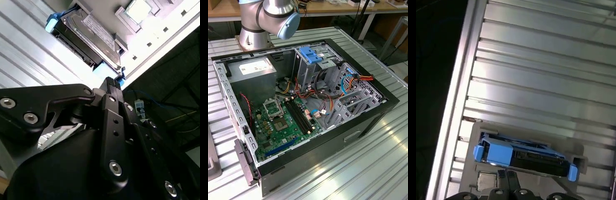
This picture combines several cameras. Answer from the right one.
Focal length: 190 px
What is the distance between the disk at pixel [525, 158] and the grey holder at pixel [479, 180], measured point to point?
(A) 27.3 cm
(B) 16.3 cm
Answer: (B)
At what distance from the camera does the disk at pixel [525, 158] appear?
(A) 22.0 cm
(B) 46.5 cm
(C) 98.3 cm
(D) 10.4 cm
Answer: (A)
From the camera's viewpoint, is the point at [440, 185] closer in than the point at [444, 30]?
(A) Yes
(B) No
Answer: (A)
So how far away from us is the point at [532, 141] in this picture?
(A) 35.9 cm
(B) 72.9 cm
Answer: (A)
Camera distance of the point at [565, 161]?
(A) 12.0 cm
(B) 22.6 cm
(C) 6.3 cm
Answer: (B)
